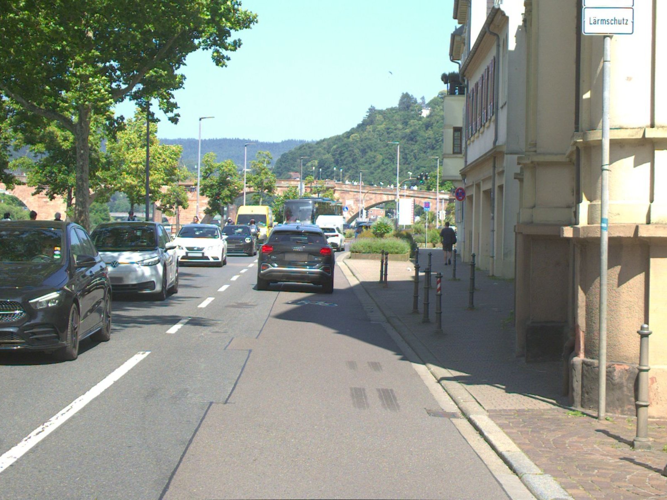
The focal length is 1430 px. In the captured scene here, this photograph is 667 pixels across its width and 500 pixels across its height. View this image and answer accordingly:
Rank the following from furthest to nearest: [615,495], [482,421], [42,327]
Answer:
[42,327]
[482,421]
[615,495]

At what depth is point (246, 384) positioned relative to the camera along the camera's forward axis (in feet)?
46.6

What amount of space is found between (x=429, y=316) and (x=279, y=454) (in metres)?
15.3

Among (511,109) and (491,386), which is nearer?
(491,386)

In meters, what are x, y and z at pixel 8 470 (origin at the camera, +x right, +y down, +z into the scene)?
(-2.00, 1.35, 8.76)

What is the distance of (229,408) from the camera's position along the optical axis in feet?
40.4

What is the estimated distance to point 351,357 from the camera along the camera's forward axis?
17203 millimetres

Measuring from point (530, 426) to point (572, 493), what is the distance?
2.98m

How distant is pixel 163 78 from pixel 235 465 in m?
38.7

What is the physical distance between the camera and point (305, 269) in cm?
3188

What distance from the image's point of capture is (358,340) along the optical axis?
20133mm

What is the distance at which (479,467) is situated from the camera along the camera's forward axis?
31.4ft

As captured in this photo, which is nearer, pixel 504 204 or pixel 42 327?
pixel 42 327

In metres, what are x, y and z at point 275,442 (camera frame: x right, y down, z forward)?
(-0.42, 1.38, 10.34)

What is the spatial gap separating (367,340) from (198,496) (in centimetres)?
1205

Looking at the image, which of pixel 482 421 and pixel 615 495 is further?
pixel 482 421

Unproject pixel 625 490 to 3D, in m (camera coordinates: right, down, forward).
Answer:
(1.78, 1.46, 8.74)

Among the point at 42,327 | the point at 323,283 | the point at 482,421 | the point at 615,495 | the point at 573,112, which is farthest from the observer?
the point at 323,283

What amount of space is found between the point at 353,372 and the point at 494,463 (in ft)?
19.3

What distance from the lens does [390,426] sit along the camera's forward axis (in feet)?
37.9

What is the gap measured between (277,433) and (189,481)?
87.9 inches

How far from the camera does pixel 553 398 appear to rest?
13.3m

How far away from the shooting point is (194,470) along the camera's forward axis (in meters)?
9.07
